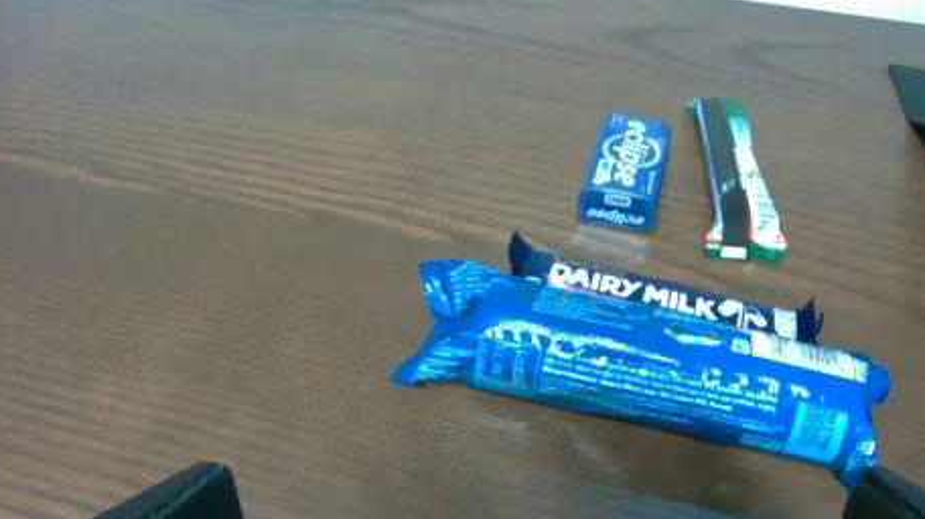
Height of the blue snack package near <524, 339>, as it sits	4 cm
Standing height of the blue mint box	3 cm
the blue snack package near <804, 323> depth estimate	28 cm
